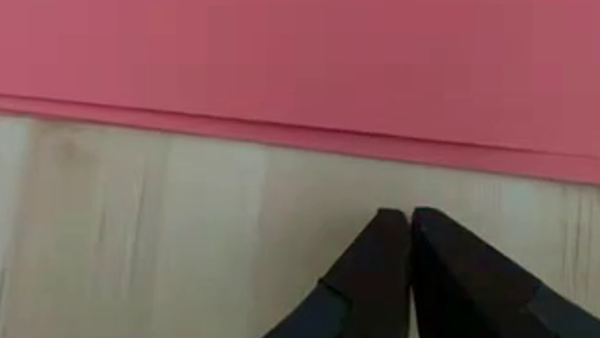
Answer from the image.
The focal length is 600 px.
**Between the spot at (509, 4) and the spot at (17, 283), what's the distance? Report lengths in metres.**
0.097 metres

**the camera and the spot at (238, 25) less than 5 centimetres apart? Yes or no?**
No

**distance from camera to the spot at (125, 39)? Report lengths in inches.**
4.2 inches

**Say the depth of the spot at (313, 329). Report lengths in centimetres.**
6.4 centimetres

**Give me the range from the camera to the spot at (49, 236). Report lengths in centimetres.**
10.4 centimetres

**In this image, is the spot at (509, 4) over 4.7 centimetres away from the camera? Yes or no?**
Yes

